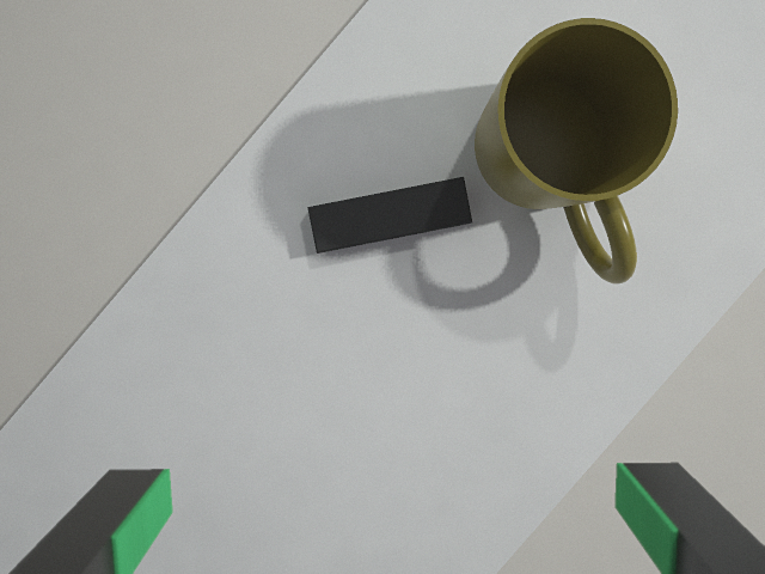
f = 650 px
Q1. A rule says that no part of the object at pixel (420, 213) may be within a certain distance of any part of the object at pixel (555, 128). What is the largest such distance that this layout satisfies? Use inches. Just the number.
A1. 0.4

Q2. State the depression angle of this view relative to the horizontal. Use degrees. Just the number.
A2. 88

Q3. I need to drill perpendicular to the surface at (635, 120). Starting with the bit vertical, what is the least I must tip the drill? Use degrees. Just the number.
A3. 88

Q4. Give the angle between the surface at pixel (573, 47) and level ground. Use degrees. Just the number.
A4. 88

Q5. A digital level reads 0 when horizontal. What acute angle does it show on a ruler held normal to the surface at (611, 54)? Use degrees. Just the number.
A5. 2

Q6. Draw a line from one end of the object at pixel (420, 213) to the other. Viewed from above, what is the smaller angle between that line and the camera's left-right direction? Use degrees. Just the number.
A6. 11

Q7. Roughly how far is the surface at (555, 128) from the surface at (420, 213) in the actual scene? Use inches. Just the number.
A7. 3.2

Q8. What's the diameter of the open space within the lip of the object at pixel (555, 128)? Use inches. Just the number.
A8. 2.6

